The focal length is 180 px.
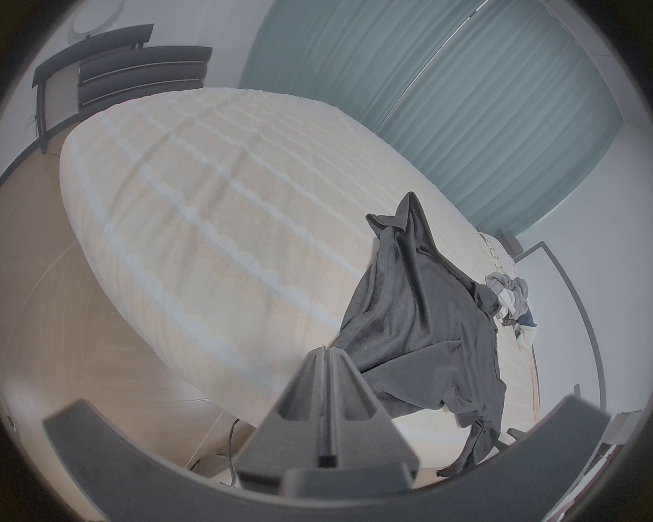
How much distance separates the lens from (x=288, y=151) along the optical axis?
308 millimetres

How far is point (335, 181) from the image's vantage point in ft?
1.067

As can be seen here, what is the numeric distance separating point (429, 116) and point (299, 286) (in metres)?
1.689

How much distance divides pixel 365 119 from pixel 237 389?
5.857 feet

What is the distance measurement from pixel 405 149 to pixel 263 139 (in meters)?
1.473

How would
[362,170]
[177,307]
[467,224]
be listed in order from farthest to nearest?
[467,224] > [362,170] > [177,307]

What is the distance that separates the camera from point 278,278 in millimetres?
170

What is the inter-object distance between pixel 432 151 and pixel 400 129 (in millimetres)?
326

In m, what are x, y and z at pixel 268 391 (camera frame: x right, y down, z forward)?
(-0.046, 0.105, 0.117)

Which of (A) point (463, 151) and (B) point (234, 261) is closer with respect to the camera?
(B) point (234, 261)

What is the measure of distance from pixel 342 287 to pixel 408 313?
104 millimetres

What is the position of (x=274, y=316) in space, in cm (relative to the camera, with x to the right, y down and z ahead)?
(-4.5, 5.0, 15.0)

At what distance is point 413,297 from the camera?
0.805 ft

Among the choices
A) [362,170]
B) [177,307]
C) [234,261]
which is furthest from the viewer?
[362,170]

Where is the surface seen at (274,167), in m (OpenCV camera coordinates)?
(-0.083, -0.151, 0.260)

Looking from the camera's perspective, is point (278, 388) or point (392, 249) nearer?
point (278, 388)

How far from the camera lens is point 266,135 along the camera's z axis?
0.304 metres

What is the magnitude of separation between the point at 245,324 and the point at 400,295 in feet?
0.650

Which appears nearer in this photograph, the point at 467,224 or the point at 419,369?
the point at 419,369

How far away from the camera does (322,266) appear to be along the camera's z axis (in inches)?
8.00

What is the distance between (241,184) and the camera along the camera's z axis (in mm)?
208

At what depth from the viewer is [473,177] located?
1.154 metres

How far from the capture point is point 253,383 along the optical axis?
4.56 inches
